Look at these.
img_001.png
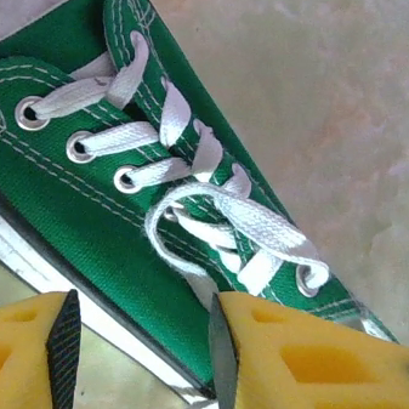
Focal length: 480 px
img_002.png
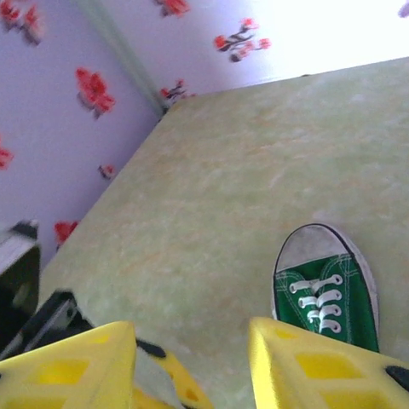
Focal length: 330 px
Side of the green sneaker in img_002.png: right.
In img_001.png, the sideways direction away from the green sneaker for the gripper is right.
